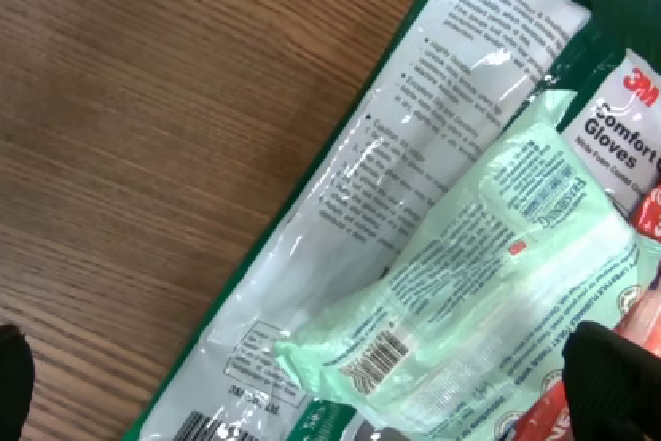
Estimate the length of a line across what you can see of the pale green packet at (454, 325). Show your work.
True size ≈ 10.6 cm
Edge pixels: (361, 413), (600, 188)
Size in pixels = √((600 − 361)² + (413 − 188)²) = 328 px
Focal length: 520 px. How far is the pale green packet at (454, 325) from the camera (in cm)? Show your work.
Distance from the camera = focal length × true size ÷ size in pixels = 520 × 10.6 ÷ 328 = 16.8 cm
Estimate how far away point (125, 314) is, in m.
0.187
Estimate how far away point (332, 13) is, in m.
0.188
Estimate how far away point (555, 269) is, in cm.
16.4
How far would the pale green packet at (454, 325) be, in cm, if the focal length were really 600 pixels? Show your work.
Distance from the camera = focal length × true size ÷ size in pixels = 600 × 10.6 ÷ 328 = 19.4 cm
